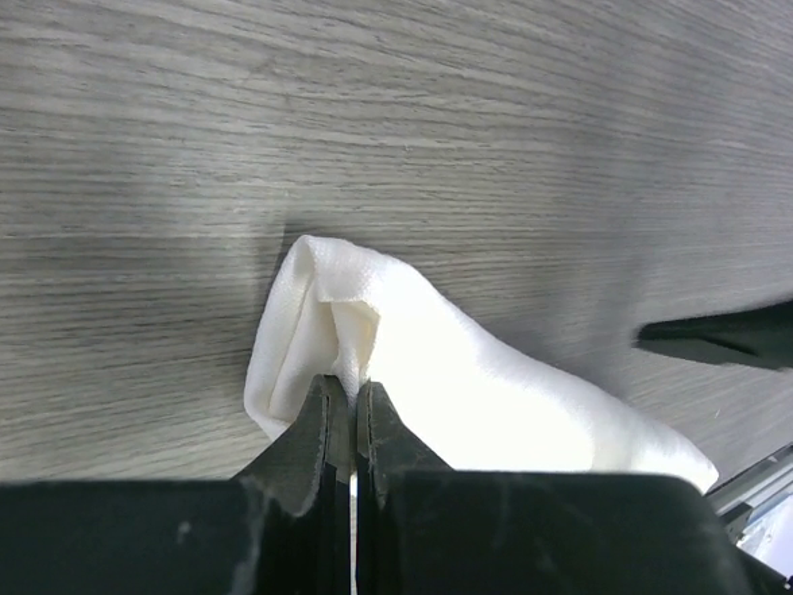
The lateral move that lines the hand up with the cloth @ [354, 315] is 1mm right.
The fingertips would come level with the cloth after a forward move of 11mm.
